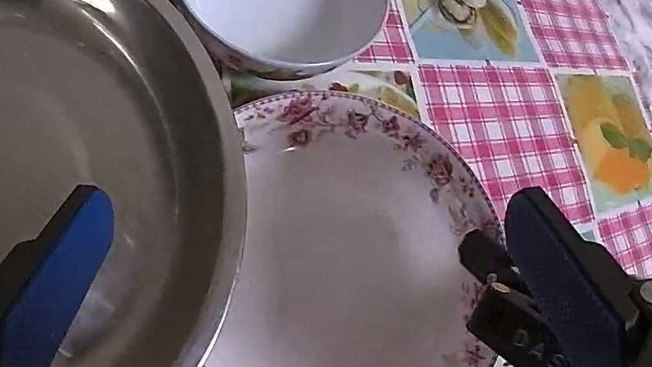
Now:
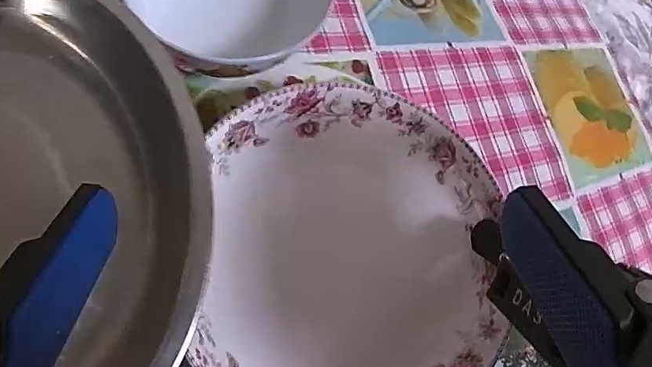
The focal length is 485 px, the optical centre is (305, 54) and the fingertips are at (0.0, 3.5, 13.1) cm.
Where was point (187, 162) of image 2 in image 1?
[222, 163]
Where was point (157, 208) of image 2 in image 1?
[185, 208]
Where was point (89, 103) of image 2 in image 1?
[119, 96]
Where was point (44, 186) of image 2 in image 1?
[68, 178]
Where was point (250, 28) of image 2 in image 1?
[303, 31]
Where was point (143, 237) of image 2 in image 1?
[167, 237]
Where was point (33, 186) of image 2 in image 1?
[52, 179]
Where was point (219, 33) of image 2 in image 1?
[272, 34]
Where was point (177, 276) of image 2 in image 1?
[207, 276]
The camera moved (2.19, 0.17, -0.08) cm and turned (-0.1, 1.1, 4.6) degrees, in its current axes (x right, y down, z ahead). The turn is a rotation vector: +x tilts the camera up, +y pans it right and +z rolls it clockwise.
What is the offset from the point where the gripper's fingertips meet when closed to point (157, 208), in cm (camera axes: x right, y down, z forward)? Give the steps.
In image 1: (185, 208)
Lens distortion: too large to triangulate
Depth by eye ≈ 17.9 cm
Right of the camera ≈ -5.9 cm
Down from the camera ≈ 6.1 cm
Offset = (right, down, depth) - fingertips = (-5.9, 6.1, 17.9) - (0.0, 3.5, 13.1) = (-5.9, 2.6, 4.8) cm
Would the fingertips close on that exact spot? no
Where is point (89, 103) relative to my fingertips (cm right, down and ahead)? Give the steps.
In image 1: (119, 96)
Lens distortion: too large to triangulate
Depth by eye ≈ 20.1 cm
Right of the camera ≈ -9.7 cm
Down from the camera ≈ 2.2 cm
Offset = (right, down, depth) - fingertips = (-9.7, 2.2, 20.1) - (0.0, 3.5, 13.1) = (-9.7, -1.3, 7.0) cm
Would the fingertips close on that exact spot? no
